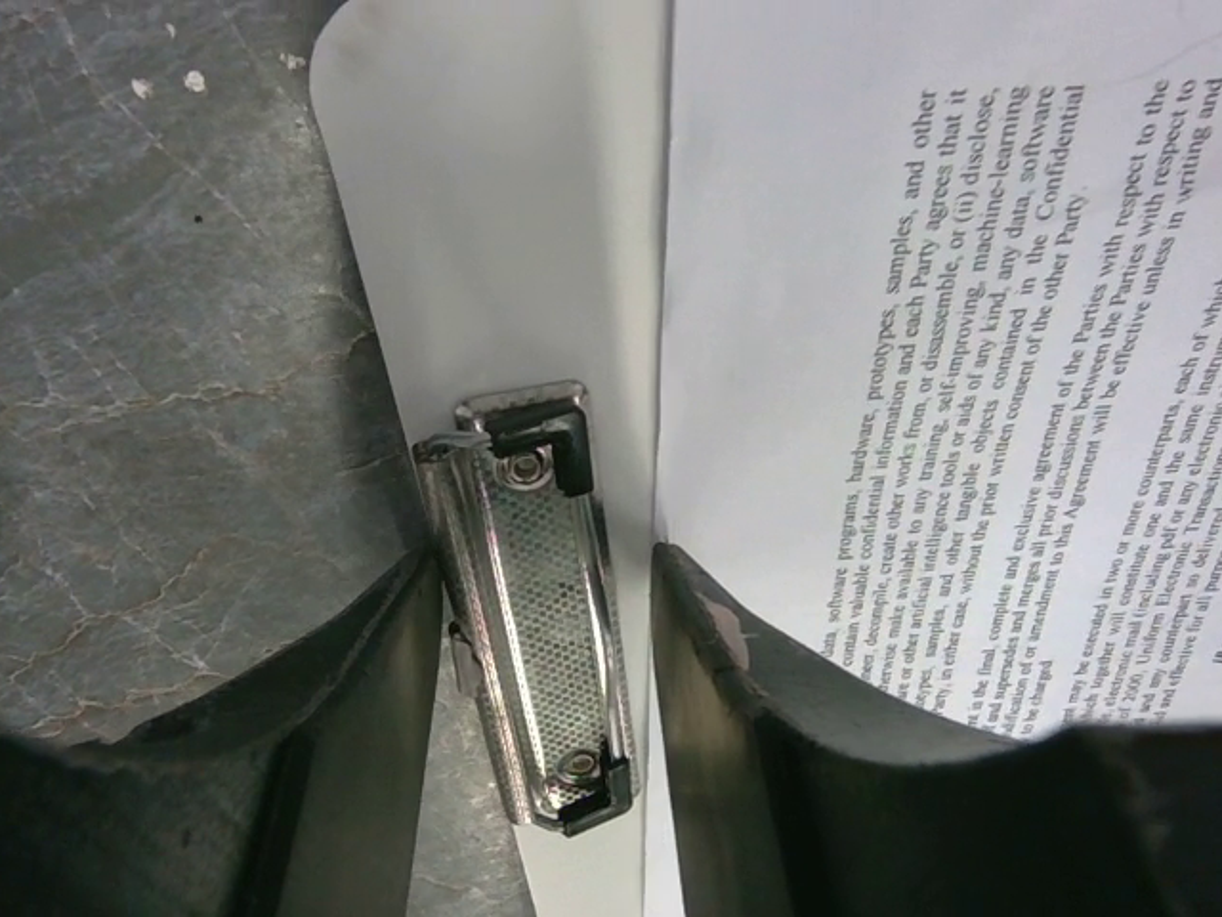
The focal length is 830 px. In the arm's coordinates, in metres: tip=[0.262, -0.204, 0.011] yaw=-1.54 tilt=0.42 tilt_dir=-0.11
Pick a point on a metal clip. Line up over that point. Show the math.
Metal clip: at (531, 602)
Going straight down, the gripper lands at: (542, 564)
Offset right in the image ~ -0.002 m
Offset up in the image ~ -0.004 m
Image right, in the arm's axes = (cos(yaw), sin(yaw)) = (cos(-1.54), sin(-1.54)) = (0.031, -1.000)
Image up, in the arm's axes = (-sin(yaw), cos(yaw)) = (1.000, 0.031)
Move = offset right * image right + offset up * image up = -0.002 * (0.031, -1.000) + (-0.004) * (1.000, 0.031) = (-0.004, 0.002) m
Goal = tip + move = (0.262, -0.204) + (-0.004, 0.002) = (0.258, -0.202) m
Distance to move = sqrt((-0.004)**2 + 0.002**2) = 0.004 m
Lined up already (within 0.02 m)? 0.004 < 0.02, so yes
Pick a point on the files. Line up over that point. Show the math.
Files: at (972, 344)
Going straight down, the gripper lands at: (542, 564)
Offset right in the image ~ 0.071 m
Offset up in the image ~ 0.039 m
Image right, in the arm's axes = (cos(yaw), sin(yaw)) = (cos(-1.54), sin(-1.54)) = (0.031, -1.000)
Image up, in the arm's axes = (-sin(yaw), cos(yaw)) = (1.000, 0.031)
Move = offset right * image right + offset up * image up = 0.071 * (0.031, -1.000) + 0.039 * (1.000, 0.031) = (0.041, -0.070) m
Goal = tip + move = (0.262, -0.204) + (0.041, -0.070) = (0.303, -0.274) m
Distance to move = sqrt(0.041**2 + (-0.070)**2) = 0.081 m
Lined up already (within 0.02 m)? 0.081 >= 0.02, so no
